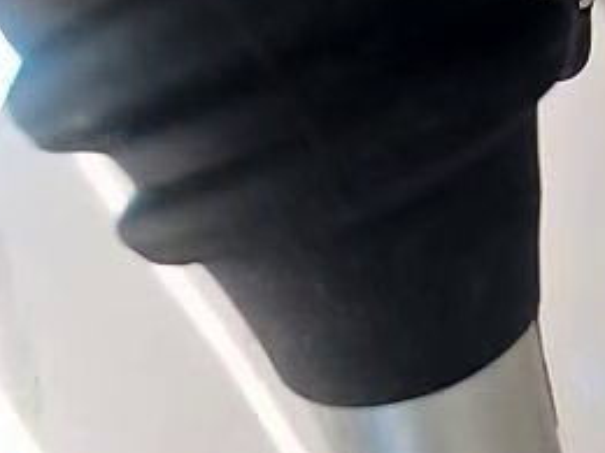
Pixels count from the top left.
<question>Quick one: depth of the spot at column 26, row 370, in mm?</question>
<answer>858</answer>
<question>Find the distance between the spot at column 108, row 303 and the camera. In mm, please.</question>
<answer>802</answer>
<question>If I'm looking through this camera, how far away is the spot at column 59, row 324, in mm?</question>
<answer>835</answer>
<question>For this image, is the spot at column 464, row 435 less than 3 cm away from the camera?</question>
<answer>no</answer>
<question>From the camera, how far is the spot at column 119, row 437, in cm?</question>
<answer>79</answer>
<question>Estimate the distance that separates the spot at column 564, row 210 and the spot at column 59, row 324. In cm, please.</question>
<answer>58</answer>
